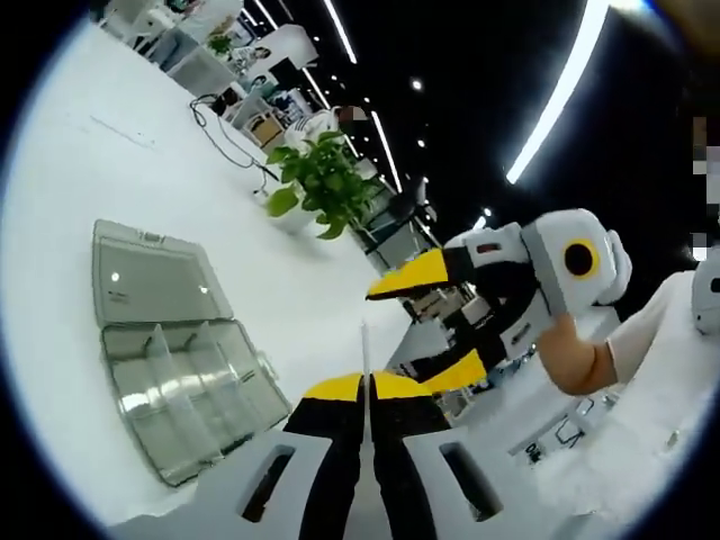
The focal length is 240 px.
[INFO] measured depth of the spot at pixel 228,419: 17.3 cm
[INFO] the spot at pixel 352,191 depth: 63.0 cm
[INFO] the spot at pixel 538,330 or the spot at pixel 504,437 in front: the spot at pixel 538,330
[INFO] the spot at pixel 336,255 distance from viewpoint: 106.2 cm
[INFO] depth reading for the spot at pixel 244,395: 21.2 cm
[INFO] the spot at pixel 527,320 camera distance: 13.6 cm
